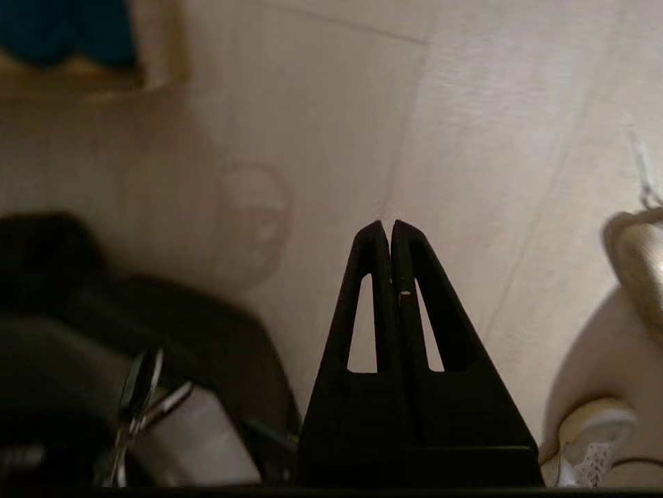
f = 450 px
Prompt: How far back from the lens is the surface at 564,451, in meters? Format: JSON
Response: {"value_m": 0.706}

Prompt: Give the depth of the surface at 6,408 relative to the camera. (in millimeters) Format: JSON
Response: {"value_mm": 392}

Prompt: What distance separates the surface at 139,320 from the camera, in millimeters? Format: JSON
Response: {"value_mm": 393}

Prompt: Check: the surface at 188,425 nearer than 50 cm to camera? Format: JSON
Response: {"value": true}

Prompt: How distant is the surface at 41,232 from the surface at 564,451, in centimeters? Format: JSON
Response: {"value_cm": 81.4}

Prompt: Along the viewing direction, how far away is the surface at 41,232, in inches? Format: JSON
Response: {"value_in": 20.2}

